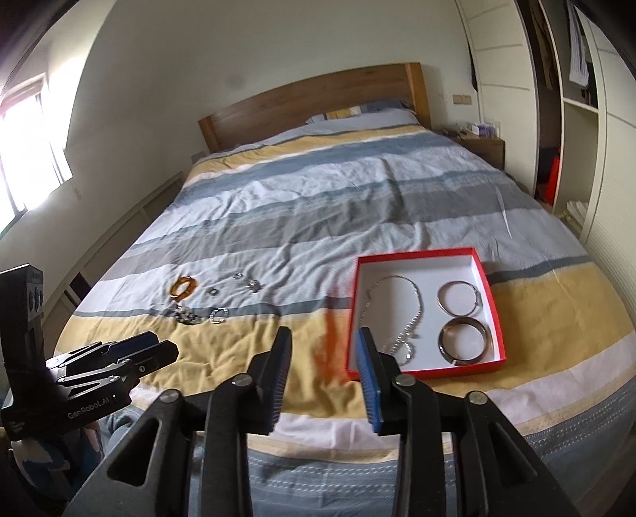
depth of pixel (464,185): 0.57 metres
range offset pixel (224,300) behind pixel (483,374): 0.24 metres
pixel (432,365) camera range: 0.28 metres
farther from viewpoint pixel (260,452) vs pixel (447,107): pixel (447,107)
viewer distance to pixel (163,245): 0.81 metres
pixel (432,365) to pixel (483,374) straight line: 0.07 metres
